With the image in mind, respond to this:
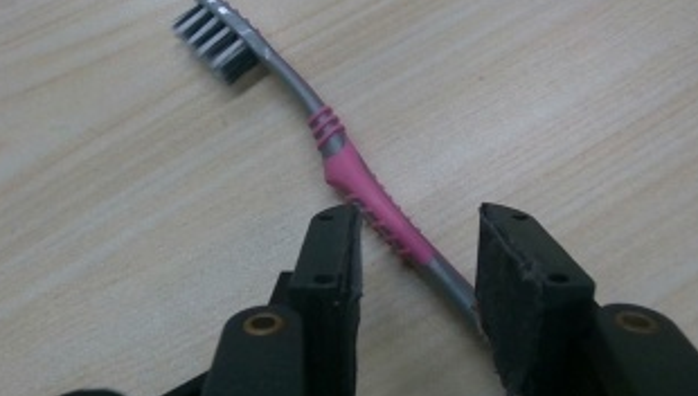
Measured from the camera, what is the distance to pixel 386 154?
0.14 metres

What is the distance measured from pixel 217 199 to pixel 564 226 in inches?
3.69

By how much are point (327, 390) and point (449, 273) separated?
56 mm

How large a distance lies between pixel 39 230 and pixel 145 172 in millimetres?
33

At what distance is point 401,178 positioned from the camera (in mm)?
133

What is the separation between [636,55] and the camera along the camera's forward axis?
137mm

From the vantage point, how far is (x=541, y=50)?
0.462 ft

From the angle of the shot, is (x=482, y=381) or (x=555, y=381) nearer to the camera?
(x=555, y=381)

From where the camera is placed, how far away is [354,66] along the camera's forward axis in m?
0.15

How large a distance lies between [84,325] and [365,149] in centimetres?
8.7

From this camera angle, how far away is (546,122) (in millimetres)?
134

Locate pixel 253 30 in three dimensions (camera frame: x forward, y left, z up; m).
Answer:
(0.145, 0.028, 0.049)

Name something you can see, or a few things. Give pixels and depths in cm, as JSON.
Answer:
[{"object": "toothbrush handle", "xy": [377, 203], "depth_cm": 12.7}]

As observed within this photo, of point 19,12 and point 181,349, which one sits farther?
point 19,12

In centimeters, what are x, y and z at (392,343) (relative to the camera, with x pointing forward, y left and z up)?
(12.0, -1.1, -3.6)

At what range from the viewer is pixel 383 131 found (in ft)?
0.45

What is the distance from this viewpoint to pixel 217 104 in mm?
147

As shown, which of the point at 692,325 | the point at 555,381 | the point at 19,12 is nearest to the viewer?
the point at 555,381
